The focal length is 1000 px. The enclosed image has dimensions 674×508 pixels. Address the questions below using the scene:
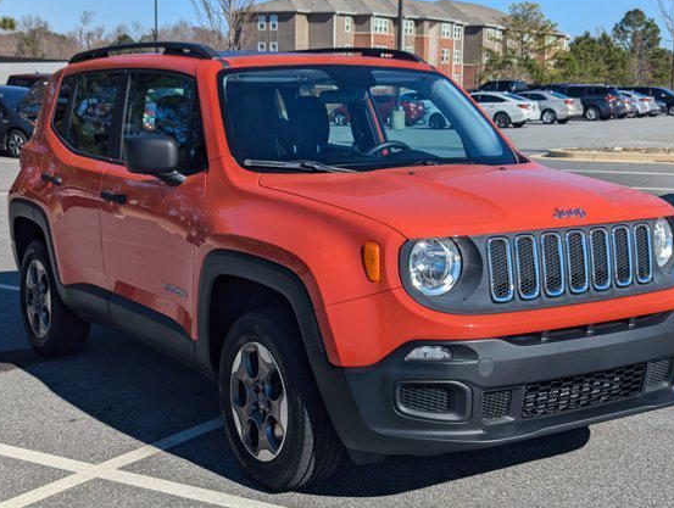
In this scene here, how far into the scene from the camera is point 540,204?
4.04 meters

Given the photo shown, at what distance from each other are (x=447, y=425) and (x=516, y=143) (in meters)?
27.6

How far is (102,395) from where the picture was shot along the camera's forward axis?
5.79 meters

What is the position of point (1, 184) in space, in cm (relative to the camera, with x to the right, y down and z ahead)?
(-604, -125, 1815)

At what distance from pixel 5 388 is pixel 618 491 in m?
3.57

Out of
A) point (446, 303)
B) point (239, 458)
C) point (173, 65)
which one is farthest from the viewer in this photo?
point (173, 65)

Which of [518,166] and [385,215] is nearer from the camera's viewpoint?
[385,215]

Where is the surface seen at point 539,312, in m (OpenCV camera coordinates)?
(0.78, 0.22, 3.82)

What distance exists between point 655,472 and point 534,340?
1168 millimetres

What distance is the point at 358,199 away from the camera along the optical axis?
160 inches

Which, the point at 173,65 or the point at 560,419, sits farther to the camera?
the point at 173,65

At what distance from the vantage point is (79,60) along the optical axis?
6397mm

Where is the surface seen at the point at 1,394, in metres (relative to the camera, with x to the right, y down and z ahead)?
(-1.94, 0.81, 5.80)

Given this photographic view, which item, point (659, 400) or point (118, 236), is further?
point (118, 236)

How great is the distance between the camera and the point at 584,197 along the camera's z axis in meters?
4.19

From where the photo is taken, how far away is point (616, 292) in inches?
160

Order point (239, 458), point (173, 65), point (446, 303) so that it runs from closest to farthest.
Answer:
point (446, 303)
point (239, 458)
point (173, 65)

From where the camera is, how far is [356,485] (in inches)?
173

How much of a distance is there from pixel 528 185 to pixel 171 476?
205cm

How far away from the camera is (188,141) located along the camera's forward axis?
4937mm

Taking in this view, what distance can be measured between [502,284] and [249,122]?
5.43 feet

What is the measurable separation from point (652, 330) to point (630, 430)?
1.12 metres

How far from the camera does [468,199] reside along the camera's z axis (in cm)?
406
